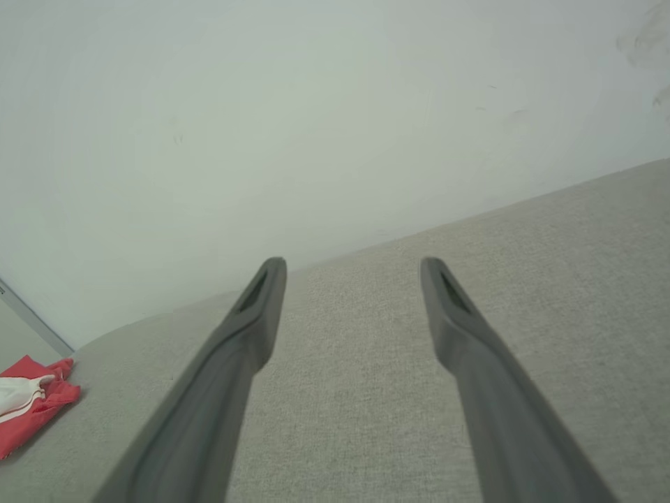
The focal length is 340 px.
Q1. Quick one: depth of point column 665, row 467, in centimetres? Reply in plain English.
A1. Looking through the camera, point column 665, row 467 is about 15.2 centimetres away.

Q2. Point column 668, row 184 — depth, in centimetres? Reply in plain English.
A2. The estimated depth of point column 668, row 184 from the camera is 32.5 centimetres.

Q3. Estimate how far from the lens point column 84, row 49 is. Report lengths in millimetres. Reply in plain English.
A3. Relative to the camera, point column 84, row 49 sits at a depth of 578 millimetres.

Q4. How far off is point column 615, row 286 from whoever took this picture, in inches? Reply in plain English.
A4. The depth of point column 615, row 286 is 9.7 inches.

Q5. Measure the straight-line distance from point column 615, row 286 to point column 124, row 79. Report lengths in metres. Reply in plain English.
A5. The direct distance between point column 615, row 286 and point column 124, row 79 works out to 0.749 metres.

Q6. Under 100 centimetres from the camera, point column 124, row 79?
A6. yes

